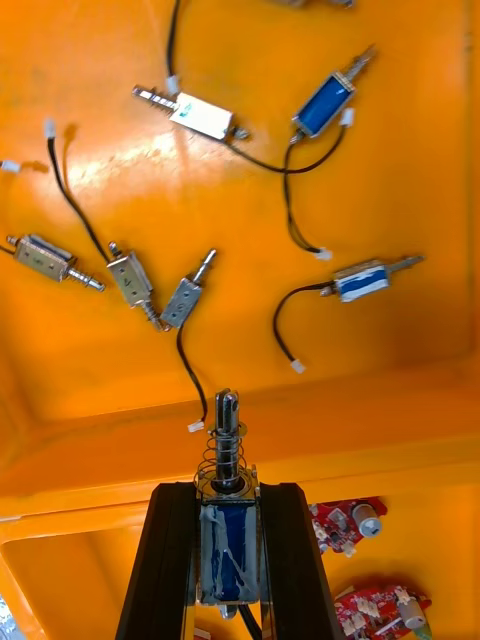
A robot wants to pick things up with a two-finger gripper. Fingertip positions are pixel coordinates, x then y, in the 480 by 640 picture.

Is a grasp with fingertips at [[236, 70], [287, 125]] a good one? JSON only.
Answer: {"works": false, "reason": "finger_hits_object"}

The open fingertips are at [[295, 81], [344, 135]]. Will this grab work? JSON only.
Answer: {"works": true}

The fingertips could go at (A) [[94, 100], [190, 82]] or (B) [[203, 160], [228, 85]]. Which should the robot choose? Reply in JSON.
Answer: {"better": "B", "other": "slips"}

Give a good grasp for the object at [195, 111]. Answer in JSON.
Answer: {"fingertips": [[182, 148], [204, 78]]}

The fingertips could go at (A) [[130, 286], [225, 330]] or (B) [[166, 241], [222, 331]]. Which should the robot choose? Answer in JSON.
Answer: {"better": "B", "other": "blocked"}

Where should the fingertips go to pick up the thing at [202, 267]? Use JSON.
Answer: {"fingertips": [[166, 268], [218, 300]]}

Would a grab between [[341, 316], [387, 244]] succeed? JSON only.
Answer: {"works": true}

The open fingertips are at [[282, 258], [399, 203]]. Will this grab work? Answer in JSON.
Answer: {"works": false, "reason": "misses"}

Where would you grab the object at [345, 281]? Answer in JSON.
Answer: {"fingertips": [[348, 247], [367, 306]]}

